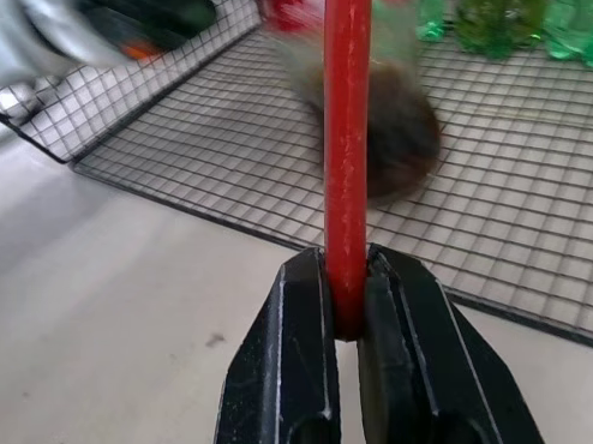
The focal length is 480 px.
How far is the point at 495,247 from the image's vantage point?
0.763 ft

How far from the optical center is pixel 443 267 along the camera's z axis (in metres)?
0.230

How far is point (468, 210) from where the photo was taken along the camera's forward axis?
25.4 centimetres

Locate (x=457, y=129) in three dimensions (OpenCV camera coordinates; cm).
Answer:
(10.5, -6.1, 30.7)

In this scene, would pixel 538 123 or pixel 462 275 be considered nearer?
pixel 462 275

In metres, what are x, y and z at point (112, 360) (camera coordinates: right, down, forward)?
(-0.090, 0.068, 0.233)

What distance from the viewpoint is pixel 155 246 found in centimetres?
28.8

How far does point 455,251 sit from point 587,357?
0.073 m

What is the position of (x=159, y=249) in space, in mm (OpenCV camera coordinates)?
(-82, 16, 285)

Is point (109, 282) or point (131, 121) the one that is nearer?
point (109, 282)

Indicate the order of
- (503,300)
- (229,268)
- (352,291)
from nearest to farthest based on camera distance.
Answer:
1. (352,291)
2. (503,300)
3. (229,268)

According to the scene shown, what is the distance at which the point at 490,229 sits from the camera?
9.51 inches

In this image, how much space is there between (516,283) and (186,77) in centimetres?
35.5

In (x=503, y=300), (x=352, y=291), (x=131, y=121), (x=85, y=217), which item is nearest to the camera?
(x=352, y=291)

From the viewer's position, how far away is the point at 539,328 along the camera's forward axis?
196 mm

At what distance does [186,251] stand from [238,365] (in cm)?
21.8

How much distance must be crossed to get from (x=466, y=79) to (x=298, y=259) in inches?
12.10

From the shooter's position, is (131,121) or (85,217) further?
(131,121)

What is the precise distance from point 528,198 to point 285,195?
5.40 inches

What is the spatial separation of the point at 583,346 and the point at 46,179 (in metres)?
0.373

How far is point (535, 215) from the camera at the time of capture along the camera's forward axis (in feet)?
0.794

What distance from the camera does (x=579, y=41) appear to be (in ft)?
1.036

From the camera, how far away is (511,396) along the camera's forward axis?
0.203 feet
